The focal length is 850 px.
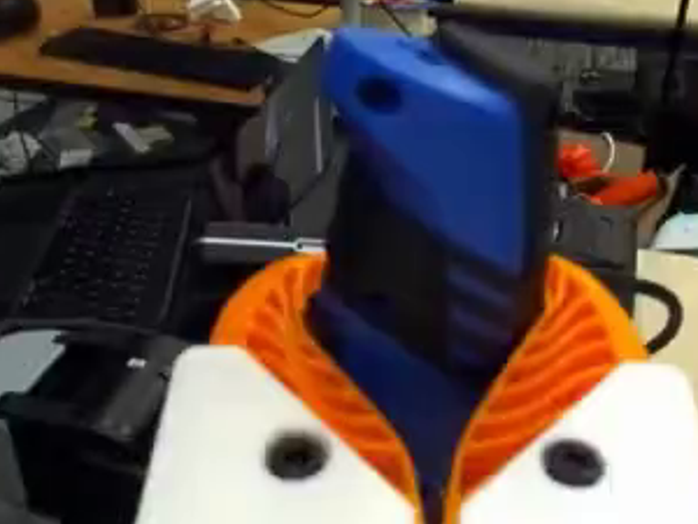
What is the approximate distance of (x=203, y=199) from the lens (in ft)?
3.153

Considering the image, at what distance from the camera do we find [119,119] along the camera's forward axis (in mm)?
3613

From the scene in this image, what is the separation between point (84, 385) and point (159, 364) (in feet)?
0.108

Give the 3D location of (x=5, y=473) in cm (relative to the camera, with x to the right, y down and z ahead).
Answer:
(-14.9, 9.2, 38.5)

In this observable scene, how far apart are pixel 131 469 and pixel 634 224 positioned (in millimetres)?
642

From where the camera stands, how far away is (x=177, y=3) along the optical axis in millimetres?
2122

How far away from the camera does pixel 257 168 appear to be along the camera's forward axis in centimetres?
89.2

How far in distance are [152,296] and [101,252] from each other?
113 mm

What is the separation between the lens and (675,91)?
2.695 metres

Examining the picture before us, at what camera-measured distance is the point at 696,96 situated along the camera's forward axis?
8.777ft

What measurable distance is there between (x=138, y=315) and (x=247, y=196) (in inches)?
7.68

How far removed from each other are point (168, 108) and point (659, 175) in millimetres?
922

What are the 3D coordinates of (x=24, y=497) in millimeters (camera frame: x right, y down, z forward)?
(-141, 102, 386)

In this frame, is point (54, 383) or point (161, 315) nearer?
point (54, 383)

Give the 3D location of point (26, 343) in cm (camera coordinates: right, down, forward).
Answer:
(-15.0, 3.8, 40.9)

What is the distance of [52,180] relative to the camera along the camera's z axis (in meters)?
1.031

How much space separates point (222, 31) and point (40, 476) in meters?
1.738

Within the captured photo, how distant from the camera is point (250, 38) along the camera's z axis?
193.9 centimetres

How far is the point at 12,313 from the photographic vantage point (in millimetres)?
789
